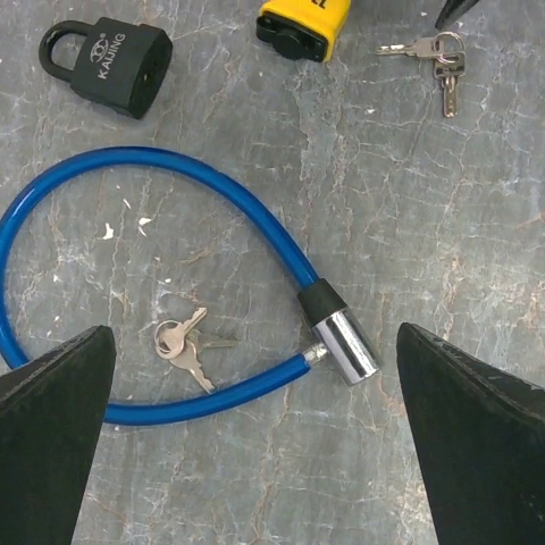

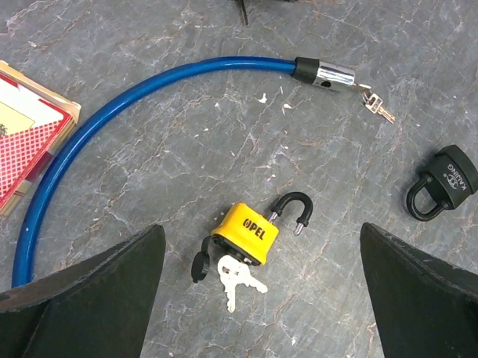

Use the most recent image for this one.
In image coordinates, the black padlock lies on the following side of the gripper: right.
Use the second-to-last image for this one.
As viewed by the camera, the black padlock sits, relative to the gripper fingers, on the left.
